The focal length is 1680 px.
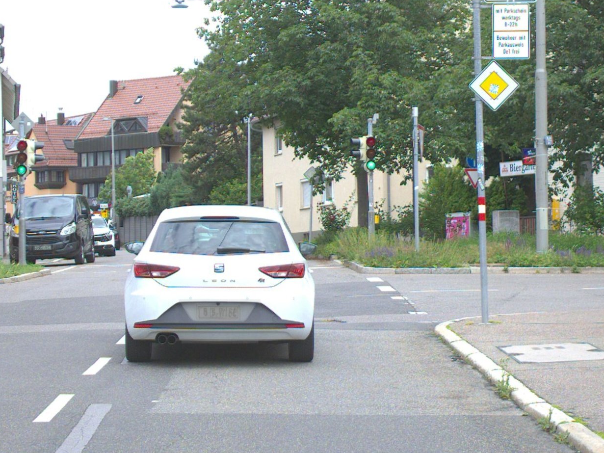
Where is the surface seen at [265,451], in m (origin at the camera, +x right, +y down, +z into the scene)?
(-0.22, 1.36, 10.22)

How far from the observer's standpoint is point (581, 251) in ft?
111

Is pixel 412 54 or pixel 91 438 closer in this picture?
pixel 91 438

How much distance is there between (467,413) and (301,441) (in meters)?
2.09

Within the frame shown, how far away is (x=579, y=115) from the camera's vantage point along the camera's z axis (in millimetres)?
36722

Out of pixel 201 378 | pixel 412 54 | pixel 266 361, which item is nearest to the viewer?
pixel 201 378

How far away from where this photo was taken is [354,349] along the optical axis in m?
17.3

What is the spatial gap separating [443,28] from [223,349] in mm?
35186

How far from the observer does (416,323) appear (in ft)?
67.5

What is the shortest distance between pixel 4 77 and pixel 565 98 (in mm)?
28687

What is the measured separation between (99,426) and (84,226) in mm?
34331

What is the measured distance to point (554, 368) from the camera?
47.7 feet

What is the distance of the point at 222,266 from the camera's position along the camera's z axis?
1443 cm

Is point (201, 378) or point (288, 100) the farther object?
point (288, 100)

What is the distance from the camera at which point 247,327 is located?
14.4 meters

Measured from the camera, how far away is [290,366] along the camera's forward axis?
15.3m

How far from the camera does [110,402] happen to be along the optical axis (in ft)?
40.9

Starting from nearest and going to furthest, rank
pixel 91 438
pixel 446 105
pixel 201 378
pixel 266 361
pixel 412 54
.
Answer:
1. pixel 91 438
2. pixel 201 378
3. pixel 266 361
4. pixel 446 105
5. pixel 412 54

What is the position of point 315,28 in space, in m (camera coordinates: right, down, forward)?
(0.38, -5.40, 46.06)

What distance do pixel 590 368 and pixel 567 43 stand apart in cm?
2330

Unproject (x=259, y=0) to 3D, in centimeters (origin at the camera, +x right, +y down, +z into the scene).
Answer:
(-125, -655, 4895)

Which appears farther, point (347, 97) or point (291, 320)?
point (347, 97)

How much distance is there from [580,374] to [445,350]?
10.2 ft
